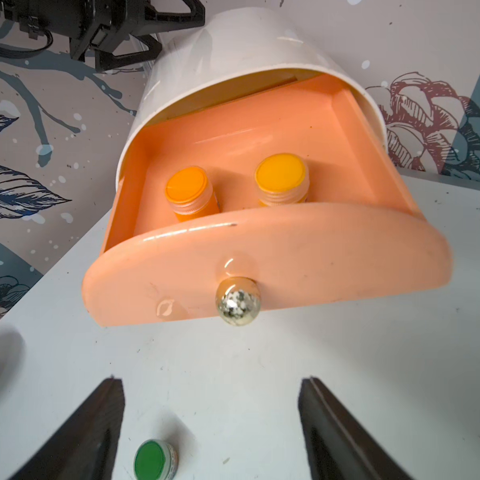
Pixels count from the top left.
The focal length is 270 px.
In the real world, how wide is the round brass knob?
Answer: 2.1 cm
